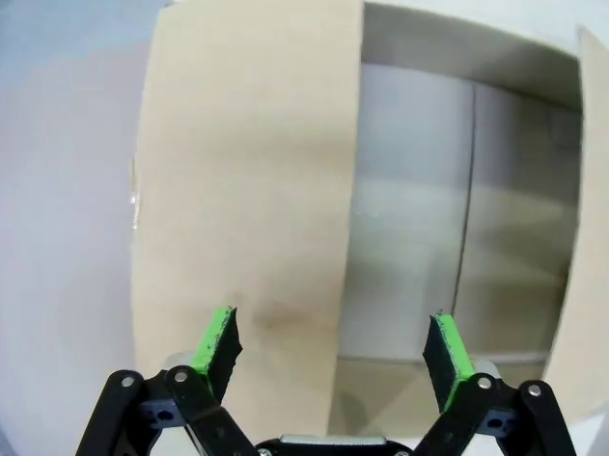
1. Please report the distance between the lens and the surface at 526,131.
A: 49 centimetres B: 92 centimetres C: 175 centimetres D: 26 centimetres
D
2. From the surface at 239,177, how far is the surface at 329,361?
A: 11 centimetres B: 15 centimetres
A
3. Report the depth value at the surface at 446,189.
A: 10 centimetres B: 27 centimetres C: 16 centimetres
B
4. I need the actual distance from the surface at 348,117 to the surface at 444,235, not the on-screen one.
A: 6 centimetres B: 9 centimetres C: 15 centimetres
C
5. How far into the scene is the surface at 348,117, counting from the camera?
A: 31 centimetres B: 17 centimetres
B
